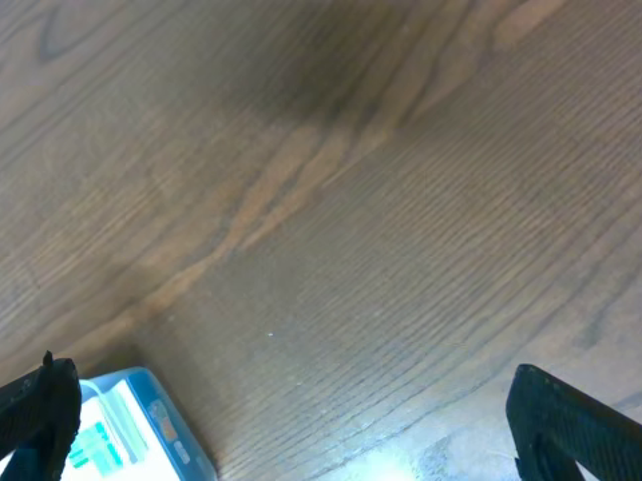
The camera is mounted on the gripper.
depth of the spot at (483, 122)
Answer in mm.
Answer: 288
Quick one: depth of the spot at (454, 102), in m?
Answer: 0.293
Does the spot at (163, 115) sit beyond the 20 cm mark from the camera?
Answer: Yes.
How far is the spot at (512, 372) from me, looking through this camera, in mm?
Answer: 277
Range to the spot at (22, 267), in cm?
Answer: 35.8
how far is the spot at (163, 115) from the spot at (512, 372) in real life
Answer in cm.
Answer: 31.0
